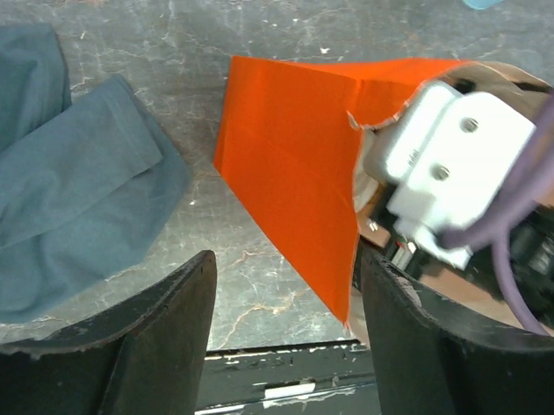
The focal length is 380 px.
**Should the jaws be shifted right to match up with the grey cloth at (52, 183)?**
no

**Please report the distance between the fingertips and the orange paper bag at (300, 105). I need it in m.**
Roughly 0.11 meters.

